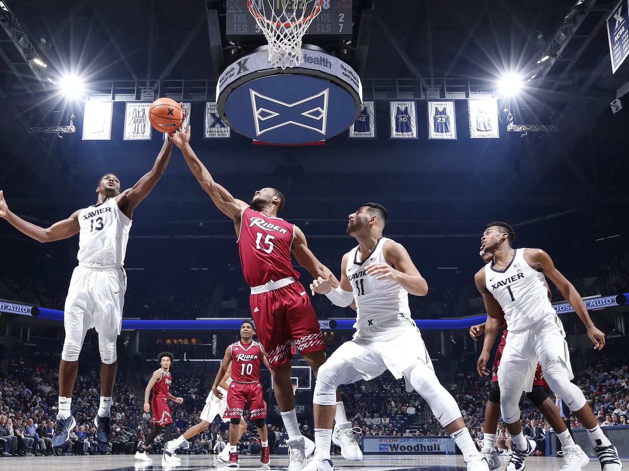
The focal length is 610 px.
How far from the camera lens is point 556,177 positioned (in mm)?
24035

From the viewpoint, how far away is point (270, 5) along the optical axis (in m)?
10.4

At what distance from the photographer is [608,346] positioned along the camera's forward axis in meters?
25.0

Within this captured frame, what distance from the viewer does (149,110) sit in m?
5.68

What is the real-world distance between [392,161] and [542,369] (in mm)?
14999

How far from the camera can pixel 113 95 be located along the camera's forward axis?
1682 centimetres

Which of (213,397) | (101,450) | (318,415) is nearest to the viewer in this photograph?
(318,415)

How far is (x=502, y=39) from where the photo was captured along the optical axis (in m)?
18.0

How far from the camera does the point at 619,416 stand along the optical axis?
55.4ft

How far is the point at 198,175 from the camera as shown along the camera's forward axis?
17.8ft

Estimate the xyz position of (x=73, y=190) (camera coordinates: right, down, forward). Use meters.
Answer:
(-9.19, -1.71, 22.90)

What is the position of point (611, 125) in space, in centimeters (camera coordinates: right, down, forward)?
(925, -344, 1912)

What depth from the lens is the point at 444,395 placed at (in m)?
4.44

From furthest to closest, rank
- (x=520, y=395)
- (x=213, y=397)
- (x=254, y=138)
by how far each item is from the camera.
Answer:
(x=254, y=138) > (x=213, y=397) > (x=520, y=395)

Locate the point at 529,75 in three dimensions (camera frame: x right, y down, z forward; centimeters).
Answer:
(584, -436, 1656)

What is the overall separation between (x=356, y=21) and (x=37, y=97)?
966 cm

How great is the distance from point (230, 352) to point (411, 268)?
5.71 meters

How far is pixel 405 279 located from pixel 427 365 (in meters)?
0.73

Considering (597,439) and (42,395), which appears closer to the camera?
(597,439)

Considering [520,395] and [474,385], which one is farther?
[474,385]

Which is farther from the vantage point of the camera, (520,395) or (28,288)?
(28,288)

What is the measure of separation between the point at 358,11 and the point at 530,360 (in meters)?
8.38

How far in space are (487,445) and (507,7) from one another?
42.1ft
